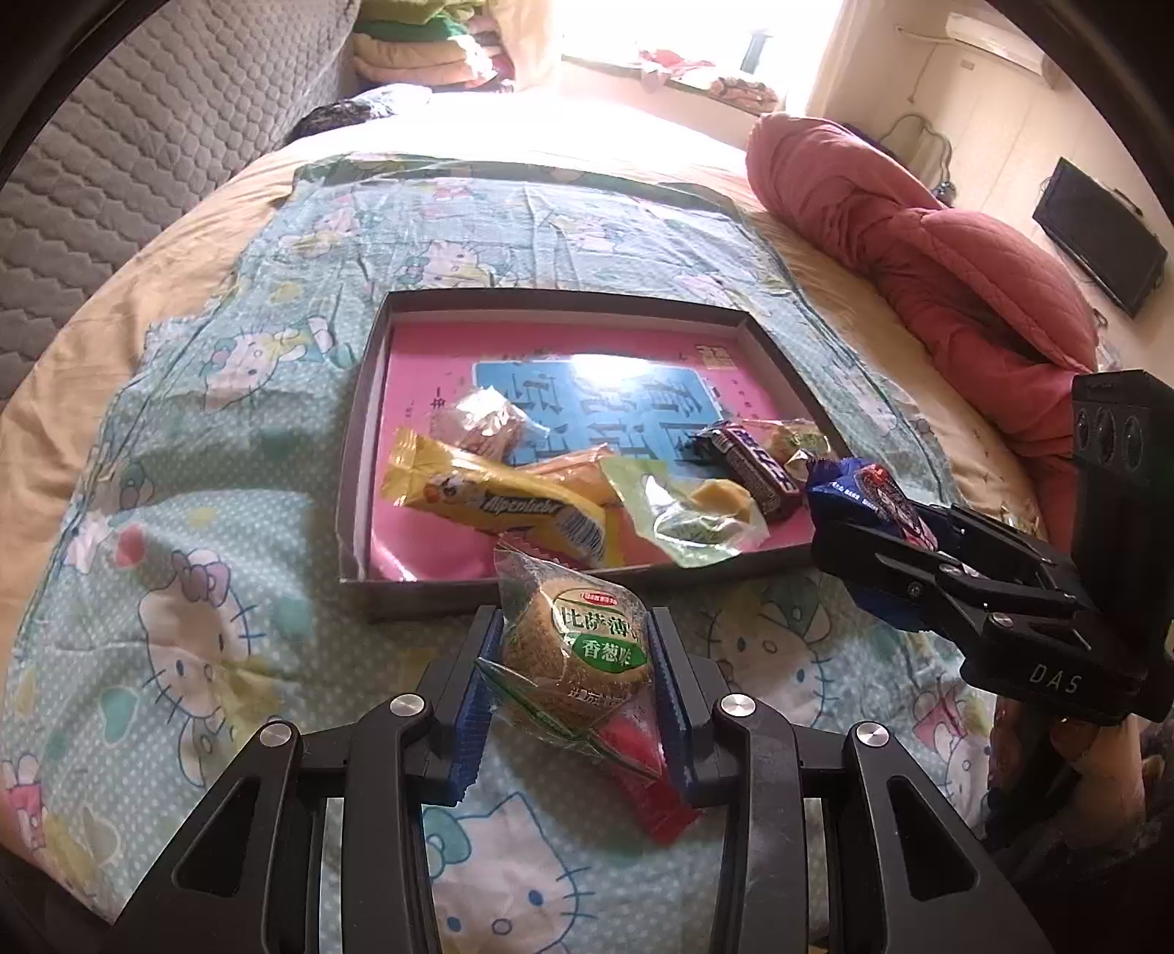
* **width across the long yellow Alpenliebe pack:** 3.0 cm
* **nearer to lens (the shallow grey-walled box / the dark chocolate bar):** The shallow grey-walled box
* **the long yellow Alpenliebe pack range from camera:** 18.3 cm
